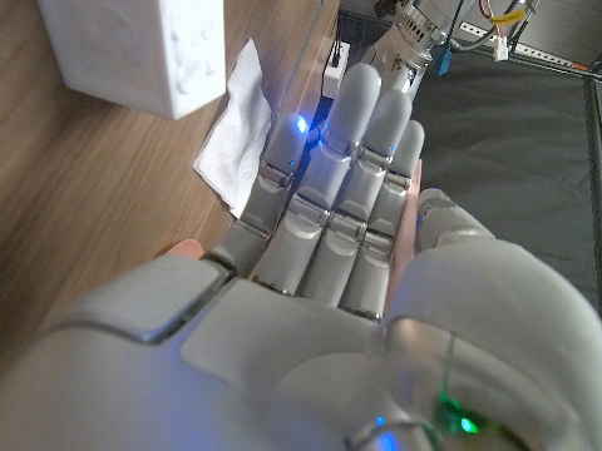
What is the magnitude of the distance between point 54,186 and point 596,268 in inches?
39.69

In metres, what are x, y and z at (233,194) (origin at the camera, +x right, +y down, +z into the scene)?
(-0.083, -0.036, 0.373)

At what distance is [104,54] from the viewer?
0.13 metres

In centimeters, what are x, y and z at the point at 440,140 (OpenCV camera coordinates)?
(39.2, -21.8, 74.1)

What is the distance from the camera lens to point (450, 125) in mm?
756

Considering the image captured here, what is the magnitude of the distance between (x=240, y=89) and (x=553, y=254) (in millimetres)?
811

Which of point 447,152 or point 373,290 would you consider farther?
point 447,152

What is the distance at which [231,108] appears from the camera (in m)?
0.31

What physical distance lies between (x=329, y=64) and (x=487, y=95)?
0.49m

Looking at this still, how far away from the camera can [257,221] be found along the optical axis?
10.9cm

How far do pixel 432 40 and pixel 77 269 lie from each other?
1.182ft

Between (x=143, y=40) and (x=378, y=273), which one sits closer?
(x=378, y=273)

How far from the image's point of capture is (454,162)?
2.361 ft

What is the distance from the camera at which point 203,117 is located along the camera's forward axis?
27.1 centimetres

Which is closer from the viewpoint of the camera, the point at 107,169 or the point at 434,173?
the point at 107,169

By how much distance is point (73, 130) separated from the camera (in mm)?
158

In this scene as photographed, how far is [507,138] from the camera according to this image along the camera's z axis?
739mm
